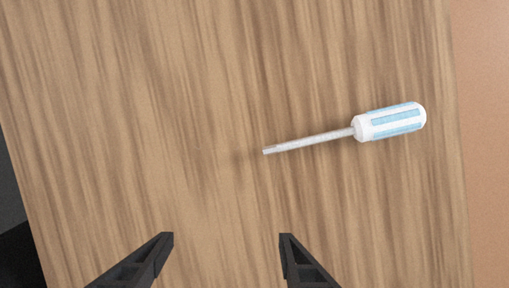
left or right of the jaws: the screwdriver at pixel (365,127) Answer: For the screwdriver at pixel (365,127), it's right.
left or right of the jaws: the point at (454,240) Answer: For the point at (454,240), it's right.
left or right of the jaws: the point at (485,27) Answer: For the point at (485,27), it's right.
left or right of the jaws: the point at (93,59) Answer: For the point at (93,59), it's left.
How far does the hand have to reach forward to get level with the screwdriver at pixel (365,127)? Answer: 0.093 meters in the pointing direction.
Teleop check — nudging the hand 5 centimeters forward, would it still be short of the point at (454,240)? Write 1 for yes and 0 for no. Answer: 1
